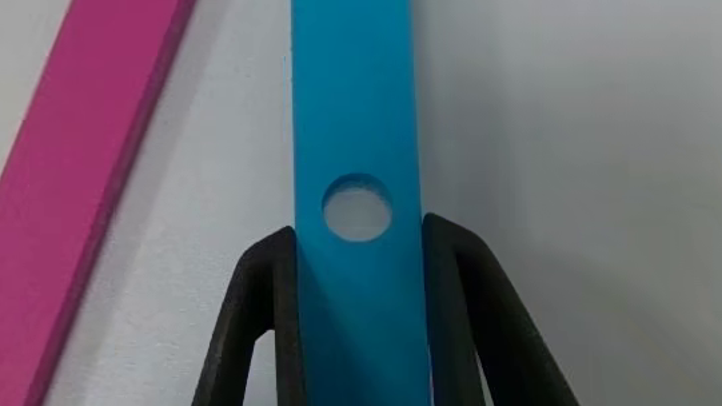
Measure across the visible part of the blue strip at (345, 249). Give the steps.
Actual size ≈ 1.7 cm
Opposite edges: (299, 252), (420, 246)
Size in pixels = √((420 − 299)² + (252 − 246)²) = 121 px
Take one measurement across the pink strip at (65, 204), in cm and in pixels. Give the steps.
Actual size ≈ 1.9 cm
Opposite edges: (0, 179), (106, 220)
Size in pixels = √((106 − 0)² + (220 − 179)²) = 114 px
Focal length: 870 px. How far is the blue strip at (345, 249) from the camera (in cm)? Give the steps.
Depth = focal length × actual size ÷ size in pixels = 870 × 1.7 ÷ 121 = 12.2 cm
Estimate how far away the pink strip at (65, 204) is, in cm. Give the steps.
Depth = focal length × actual size ÷ size in pixels = 870 × 1.9 ÷ 114 = 14.5 cm
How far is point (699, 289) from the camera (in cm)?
13.7
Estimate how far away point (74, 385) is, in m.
0.141
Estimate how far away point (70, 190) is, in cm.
14.1
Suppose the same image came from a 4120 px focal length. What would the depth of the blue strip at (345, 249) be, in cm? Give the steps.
Depth = focal length × actual size ÷ size in pixels = 4120 × 1.7 ÷ 121 = 57.9 cm
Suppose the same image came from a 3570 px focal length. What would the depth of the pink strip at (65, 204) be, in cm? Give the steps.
Depth = focal length × actual size ÷ size in pixels = 3570 × 1.9 ÷ 114 = 59.5 cm
